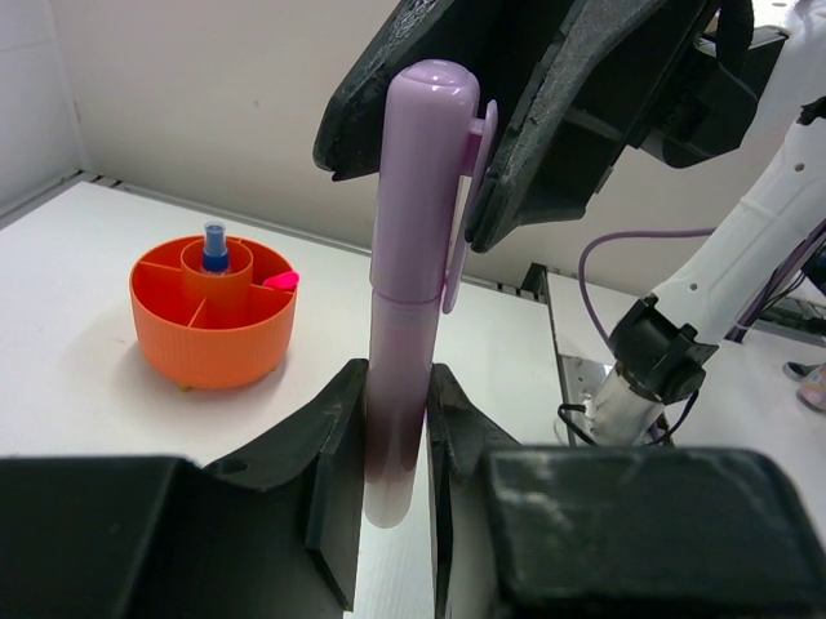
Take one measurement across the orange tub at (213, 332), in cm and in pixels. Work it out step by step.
Physical size ≈ 13.4 cm
Edge pixels: (133, 312), (293, 312)
Apparent size = 293 - 133 = 160 px
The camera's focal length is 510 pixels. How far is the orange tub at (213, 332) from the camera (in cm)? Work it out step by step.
Depth = focal length · physical size / apparent size = 510 · 13.4 / 160 = 42.7 cm
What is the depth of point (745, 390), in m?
0.701
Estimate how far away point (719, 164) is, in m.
0.696
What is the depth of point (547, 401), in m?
0.590
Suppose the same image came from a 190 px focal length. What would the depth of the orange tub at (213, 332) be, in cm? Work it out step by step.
Depth = focal length · physical size / apparent size = 190 · 13.4 / 160 = 15.9 cm
